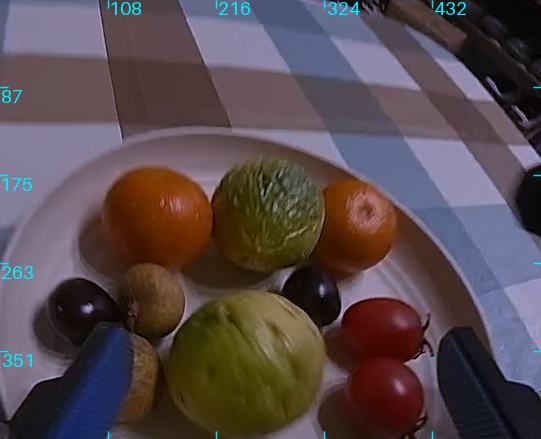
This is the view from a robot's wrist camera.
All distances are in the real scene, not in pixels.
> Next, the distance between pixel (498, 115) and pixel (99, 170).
Roughly 43.1 cm in a straight line.
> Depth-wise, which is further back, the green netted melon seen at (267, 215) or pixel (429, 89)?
Pixel (429, 89) is the more distant one.
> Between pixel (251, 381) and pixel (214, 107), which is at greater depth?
pixel (214, 107)
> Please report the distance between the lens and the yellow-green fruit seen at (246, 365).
About 15.4 cm from the camera.
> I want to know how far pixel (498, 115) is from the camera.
It's roughly 49.4 cm from the lens.
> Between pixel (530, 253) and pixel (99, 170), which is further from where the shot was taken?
Pixel (530, 253) lies farther out.
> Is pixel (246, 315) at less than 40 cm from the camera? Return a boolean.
true
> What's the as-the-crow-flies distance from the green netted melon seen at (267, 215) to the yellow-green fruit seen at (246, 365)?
Straight line: 7.2 cm.
